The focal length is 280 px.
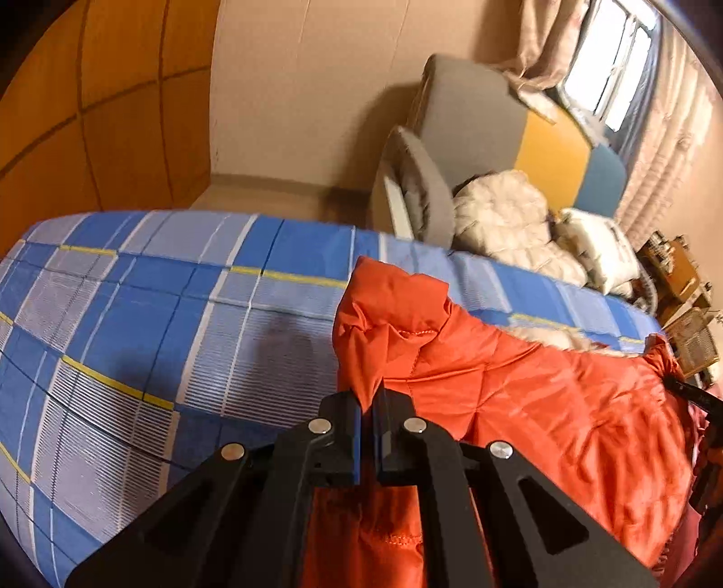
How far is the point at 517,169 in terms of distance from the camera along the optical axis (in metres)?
0.862

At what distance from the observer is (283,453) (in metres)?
0.062

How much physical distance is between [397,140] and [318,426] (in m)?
0.975

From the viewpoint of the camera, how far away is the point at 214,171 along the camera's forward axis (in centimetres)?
125.6

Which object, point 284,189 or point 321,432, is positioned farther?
point 284,189

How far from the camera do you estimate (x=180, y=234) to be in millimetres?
296

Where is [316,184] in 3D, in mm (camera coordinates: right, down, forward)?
(-230, -619, 1347)

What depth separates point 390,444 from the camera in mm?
70

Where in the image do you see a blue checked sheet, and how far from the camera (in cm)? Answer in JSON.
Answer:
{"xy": [180, 316], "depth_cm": 23.0}

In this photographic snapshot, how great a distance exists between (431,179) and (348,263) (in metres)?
0.412

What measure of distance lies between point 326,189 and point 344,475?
146.6 centimetres

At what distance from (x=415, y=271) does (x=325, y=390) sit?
187 millimetres

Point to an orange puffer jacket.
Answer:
[519,407]

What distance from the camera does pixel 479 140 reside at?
806 millimetres

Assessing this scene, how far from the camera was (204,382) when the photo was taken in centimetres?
19.9

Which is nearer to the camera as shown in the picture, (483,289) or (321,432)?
(321,432)

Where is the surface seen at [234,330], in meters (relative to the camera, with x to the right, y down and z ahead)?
(-0.116, 0.025, 0.236)

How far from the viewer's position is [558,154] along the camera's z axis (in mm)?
802

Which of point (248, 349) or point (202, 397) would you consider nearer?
point (202, 397)
